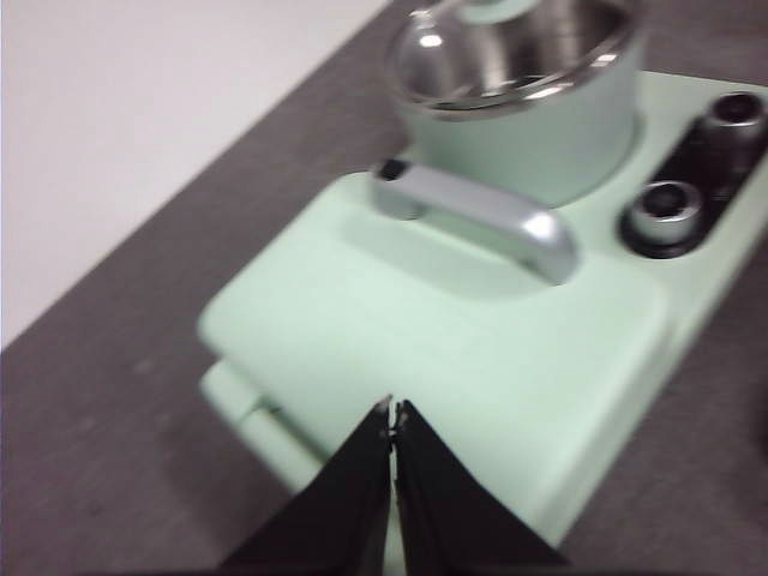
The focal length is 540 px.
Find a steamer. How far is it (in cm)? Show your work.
Position in the image: (528, 114)
Endpoints: (399, 103), (635, 103)
Size in pixels = 635 − 399 = 236 px
Physical size ≈ 14.5 cm
Distance from the camera = focal length × physical size / size in pixels = 540 × 14.5 / 236 = 33.2 cm
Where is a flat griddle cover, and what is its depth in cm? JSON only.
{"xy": [456, 337], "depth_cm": 29.0}
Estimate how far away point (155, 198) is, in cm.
65.5
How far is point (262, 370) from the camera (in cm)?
32.9
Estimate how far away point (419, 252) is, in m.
0.339
